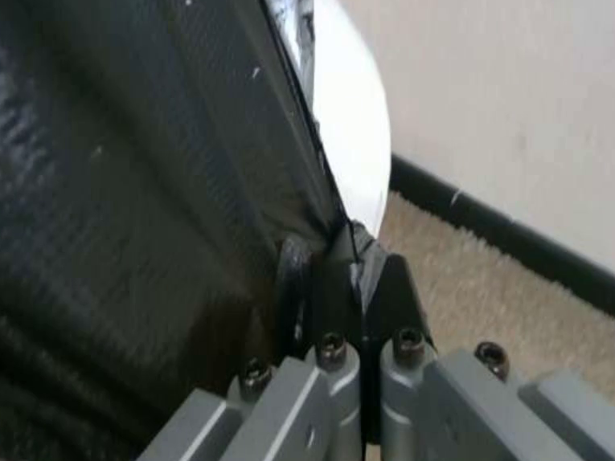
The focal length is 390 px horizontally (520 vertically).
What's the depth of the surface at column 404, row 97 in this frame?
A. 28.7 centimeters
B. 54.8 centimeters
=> B
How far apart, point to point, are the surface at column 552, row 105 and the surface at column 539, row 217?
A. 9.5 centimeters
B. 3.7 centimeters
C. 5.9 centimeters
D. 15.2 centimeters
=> D
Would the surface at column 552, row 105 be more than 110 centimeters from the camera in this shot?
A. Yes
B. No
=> B
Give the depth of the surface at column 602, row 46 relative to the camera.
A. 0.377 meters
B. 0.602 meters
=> A
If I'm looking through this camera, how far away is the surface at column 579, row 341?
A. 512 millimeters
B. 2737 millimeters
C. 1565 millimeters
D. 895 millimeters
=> A
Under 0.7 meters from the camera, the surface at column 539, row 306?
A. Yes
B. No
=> A
